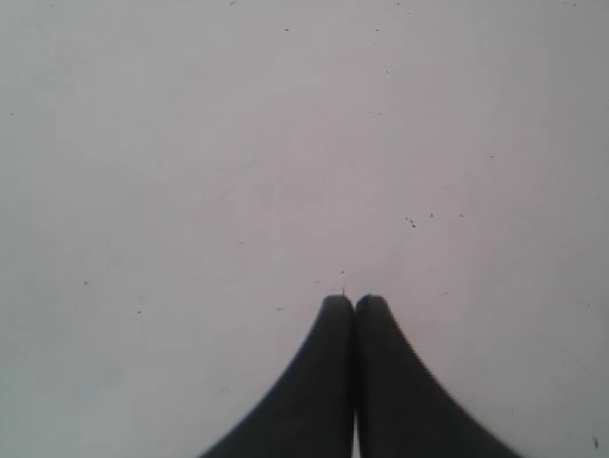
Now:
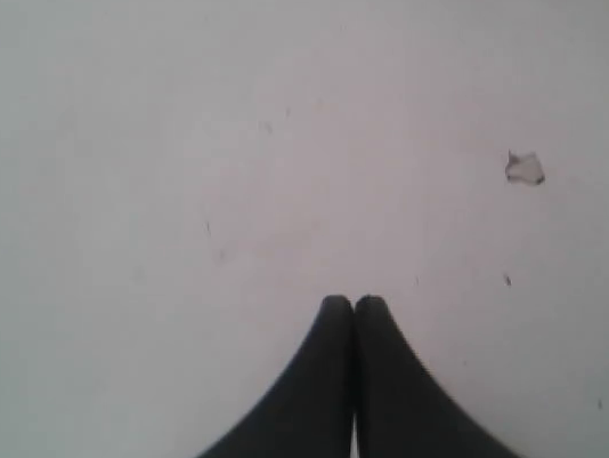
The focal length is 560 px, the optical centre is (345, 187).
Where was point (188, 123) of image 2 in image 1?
[347, 194]
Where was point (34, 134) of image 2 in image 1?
[225, 161]
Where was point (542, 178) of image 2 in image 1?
out of view
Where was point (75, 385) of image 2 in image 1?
[208, 395]
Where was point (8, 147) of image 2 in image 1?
[202, 166]
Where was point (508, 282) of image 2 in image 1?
[595, 449]
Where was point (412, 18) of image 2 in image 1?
[562, 161]
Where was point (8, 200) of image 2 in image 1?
[192, 212]
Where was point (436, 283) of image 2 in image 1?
[529, 424]
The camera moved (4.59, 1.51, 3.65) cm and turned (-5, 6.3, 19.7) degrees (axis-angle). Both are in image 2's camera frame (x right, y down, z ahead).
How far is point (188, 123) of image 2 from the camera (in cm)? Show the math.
In image 1: (347, 194)
Lens distortion: small
Without the rotation = (347, 194) rotated by (5, -6.3, -19.7) degrees = (280, 155)
Shift in x = 280 − 188 = 92 px
Pixels from centre = 280 − 345 = -65 px
Depth = (focal length × move right − pixels from centre × move ahead) ÷ shift = (560 × 4.59 − (-65) × 3.65) ÷ 92 = (2570.4 − (-237.25)) ÷ 92 = 2807.65 ÷ 92 = 30.5 cm
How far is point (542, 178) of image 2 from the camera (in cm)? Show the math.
In image 1: out of view, so can't triangulate
Depth ≈ 29.5 cm
